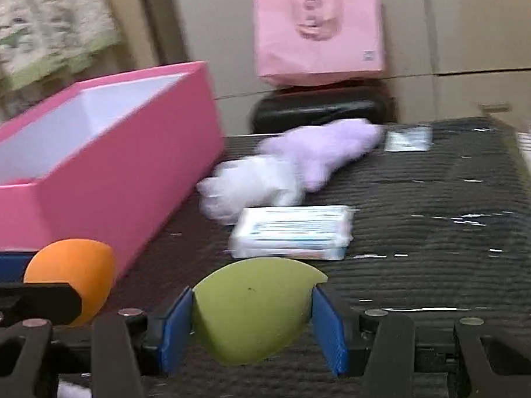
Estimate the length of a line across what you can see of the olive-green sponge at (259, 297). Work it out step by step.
Real size ≈ 3.5 cm
Edges: (259, 258), (259, 361)
Apparent size = 361 − 258 = 103 px
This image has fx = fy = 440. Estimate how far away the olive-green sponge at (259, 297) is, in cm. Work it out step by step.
Distance = focal length × real size ÷ apparent size = 440 × 3.5 ÷ 103 = 15.0 cm
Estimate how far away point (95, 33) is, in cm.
121.9
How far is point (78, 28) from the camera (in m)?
1.205
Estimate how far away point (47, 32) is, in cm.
110.3
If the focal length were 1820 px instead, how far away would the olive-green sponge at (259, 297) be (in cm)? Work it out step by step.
Distance = focal length × real size ÷ apparent size = 1820 × 3.5 ÷ 103 = 61.8 cm
